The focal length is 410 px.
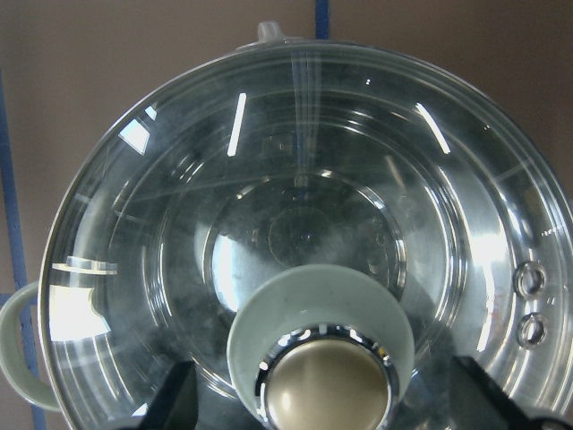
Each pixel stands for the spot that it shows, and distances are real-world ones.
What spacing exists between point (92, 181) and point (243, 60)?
8.5 cm

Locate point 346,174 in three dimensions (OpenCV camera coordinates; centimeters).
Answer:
(3.6, -2.5, 27.2)

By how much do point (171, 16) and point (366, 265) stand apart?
0.224 metres

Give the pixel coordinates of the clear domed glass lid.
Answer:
[178,225]

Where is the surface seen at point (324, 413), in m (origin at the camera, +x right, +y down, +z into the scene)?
(0.011, 0.067, 0.138)

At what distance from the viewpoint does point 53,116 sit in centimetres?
30.6

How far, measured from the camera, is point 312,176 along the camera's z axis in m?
0.272

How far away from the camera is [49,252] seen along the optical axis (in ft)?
0.594

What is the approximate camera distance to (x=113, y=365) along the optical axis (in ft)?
0.691

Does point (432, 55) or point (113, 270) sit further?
point (432, 55)

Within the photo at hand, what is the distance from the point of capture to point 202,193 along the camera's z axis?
10.21 inches

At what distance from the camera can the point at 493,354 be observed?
0.223 m

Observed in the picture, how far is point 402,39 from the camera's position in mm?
296

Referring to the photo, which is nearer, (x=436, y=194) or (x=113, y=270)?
(x=113, y=270)

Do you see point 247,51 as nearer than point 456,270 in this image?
Yes

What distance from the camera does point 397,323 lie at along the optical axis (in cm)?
16.5

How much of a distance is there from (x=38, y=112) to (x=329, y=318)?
27.9 centimetres

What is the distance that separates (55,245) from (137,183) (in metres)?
0.046
